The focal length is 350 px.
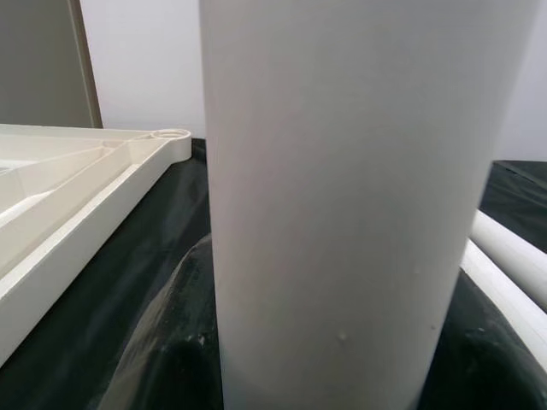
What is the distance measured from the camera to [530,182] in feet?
1.487

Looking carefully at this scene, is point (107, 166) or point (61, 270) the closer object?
point (61, 270)

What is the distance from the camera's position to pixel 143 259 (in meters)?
0.255

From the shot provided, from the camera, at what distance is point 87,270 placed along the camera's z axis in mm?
239

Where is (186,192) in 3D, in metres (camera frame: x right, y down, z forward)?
(-0.097, -0.006, 0.384)

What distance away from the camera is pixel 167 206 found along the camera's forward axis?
1.142 feet

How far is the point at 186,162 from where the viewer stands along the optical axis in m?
0.485

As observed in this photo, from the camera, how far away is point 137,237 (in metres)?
0.285

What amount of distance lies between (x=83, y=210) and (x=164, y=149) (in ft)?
0.562

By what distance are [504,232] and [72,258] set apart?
1.077ft

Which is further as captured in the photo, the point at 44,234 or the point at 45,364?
the point at 44,234

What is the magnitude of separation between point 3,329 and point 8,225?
106mm

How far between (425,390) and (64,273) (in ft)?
0.802

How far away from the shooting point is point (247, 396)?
6.1cm

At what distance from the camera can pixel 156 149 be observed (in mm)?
448

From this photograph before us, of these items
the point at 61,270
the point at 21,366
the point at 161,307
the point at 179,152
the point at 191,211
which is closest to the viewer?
the point at 161,307

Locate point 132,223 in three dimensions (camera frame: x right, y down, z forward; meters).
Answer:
(-0.127, 0.023, 0.309)

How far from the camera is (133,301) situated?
0.685ft

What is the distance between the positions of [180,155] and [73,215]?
205mm

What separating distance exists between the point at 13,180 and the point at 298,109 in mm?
409

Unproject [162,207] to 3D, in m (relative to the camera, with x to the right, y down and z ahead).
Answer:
(-0.111, 0.010, 0.343)

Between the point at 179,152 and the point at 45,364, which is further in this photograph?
the point at 179,152

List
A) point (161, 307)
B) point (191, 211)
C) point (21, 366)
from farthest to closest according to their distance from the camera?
point (191, 211)
point (21, 366)
point (161, 307)
